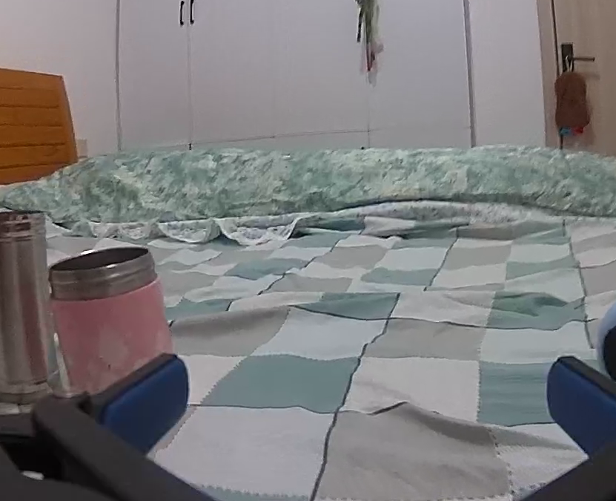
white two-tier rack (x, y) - not in view
depth reading for the spot at (508, 473) - 25 centimetres
the spot at (27, 102) distance from lens - 200 centimetres
rolled green quilt in frame - yes
